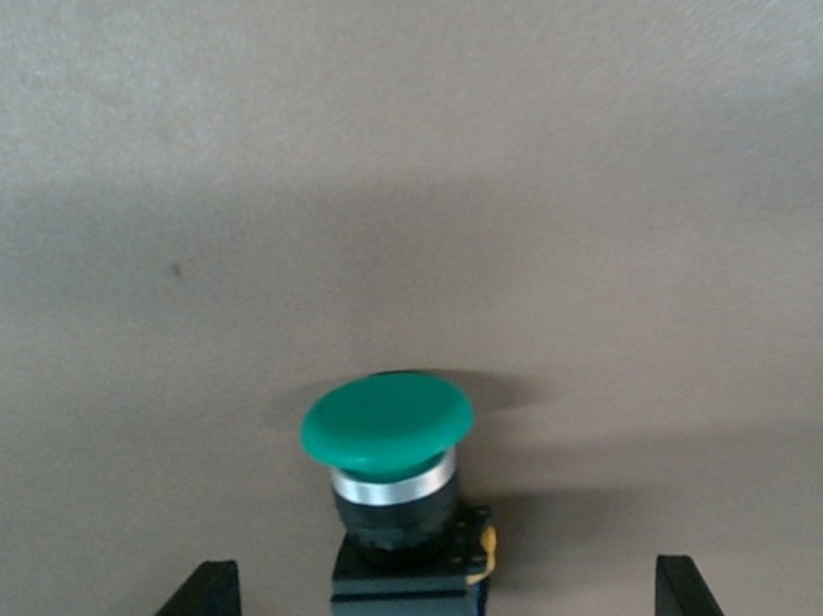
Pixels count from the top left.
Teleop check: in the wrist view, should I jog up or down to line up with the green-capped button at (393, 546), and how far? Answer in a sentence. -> On the wrist cam picture, the green-capped button at (393, 546) is away from where the fingers aim, vertically, by 0.8 cm up.
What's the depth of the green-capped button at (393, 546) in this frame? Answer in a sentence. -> Along the camera's viewing axis, the green-capped button at (393, 546) is 16.0 cm out.
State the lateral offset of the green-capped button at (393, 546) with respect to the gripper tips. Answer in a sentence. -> Lining my fingers up with the green-capped button at (393, 546) takes a sideways move of 1.3 cm left.
